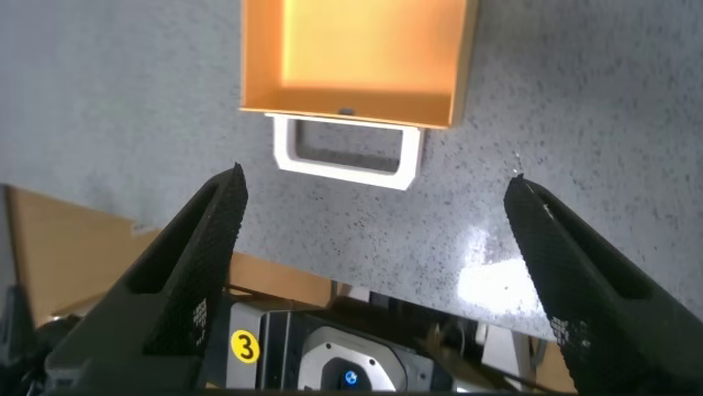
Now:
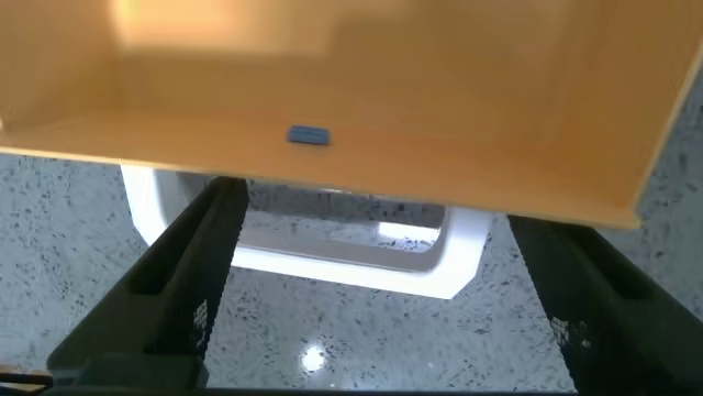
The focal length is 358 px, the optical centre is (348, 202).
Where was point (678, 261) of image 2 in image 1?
[553, 147]
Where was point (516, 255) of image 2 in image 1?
[461, 149]
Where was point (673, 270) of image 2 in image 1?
[552, 153]
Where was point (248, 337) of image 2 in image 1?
[317, 212]
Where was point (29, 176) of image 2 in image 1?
[229, 118]
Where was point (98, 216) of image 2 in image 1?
[254, 138]
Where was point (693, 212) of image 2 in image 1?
[553, 115]
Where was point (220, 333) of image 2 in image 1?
[302, 210]
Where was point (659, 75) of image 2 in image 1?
[462, 24]
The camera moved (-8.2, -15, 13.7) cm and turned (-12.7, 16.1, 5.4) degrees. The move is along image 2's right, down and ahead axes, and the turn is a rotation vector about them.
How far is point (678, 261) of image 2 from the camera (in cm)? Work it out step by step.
Same point in image 1: (553, 147)
Lens distortion: small
Corrected for the turn = (553, 147) rotated by (12.7, -16.1, -5.4) degrees = (434, 58)
Parallax in x = 434 − 678 = -244 px
Pixels from centre = 434 − 348 = 86 px
Depth = (focal length × move right − pixels from centre × move ahead) ÷ parallax = (358 × (-8.2) − 86 × 13.7) ÷ (-244) = (-2935.6 − 1178.2) ÷ (-244) = -4113.8 ÷ (-244) = 16.9 cm
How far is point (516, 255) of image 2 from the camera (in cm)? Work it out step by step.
Same point in image 1: (461, 149)
Lens distortion: small
Corrected for the turn = (461, 149) rotated by (12.7, -16.1, -5.4) degrees = (351, 62)
Parallax in y = 62 − 255 = -193 px
Pixels from centre = 62 − 202 = -140 px
Depth = (focal length × move down − pixels from centre × move ahead) ÷ parallax = (358 × (-15) − (-140) × 13.7) ÷ (-193) = (-5370 − (-1918)) ÷ (-193) = -3452 ÷ (-193) = 17.9 cm
